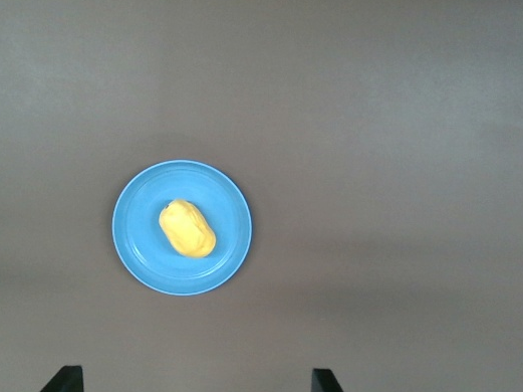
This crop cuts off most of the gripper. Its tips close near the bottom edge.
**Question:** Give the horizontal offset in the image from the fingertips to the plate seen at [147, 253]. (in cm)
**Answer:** left by 10.3 cm

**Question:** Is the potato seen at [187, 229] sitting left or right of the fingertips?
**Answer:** left

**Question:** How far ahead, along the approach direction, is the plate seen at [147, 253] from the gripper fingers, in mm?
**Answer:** 417 mm

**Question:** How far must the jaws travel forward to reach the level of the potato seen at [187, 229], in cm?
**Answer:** 36.9 cm

